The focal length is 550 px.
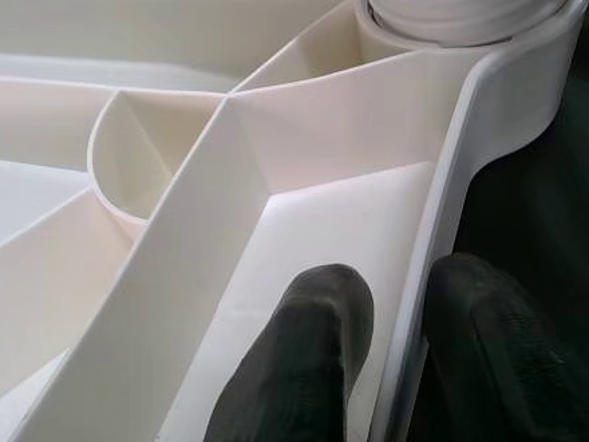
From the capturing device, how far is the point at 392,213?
5.82 inches

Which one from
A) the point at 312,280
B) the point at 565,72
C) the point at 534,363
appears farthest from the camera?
the point at 565,72

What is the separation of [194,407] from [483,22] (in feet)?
0.37

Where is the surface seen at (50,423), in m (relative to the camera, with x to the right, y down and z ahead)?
(-0.043, 0.036, 0.099)

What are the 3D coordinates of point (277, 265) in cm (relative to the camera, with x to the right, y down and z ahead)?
(-0.4, 1.2, 15.0)

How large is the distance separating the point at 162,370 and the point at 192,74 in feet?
0.45

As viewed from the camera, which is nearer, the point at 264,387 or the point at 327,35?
the point at 264,387

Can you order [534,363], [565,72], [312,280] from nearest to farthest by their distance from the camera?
[534,363] < [312,280] < [565,72]

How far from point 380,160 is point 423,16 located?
4.2cm

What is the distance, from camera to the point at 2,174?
216 mm

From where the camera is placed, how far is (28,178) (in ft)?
0.69

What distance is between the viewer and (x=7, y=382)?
14.8cm

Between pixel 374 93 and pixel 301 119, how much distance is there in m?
0.02

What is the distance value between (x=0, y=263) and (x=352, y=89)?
100mm

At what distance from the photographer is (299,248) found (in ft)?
0.50

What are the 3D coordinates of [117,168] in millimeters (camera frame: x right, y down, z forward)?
(-49, -15, 158)

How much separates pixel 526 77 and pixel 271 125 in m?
0.07

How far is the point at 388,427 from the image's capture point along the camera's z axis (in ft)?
0.26

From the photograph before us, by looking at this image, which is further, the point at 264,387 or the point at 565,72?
the point at 565,72

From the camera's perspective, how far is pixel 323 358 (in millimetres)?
66

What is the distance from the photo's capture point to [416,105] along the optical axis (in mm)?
140

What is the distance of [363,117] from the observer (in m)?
0.14

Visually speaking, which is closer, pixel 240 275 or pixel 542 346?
pixel 542 346
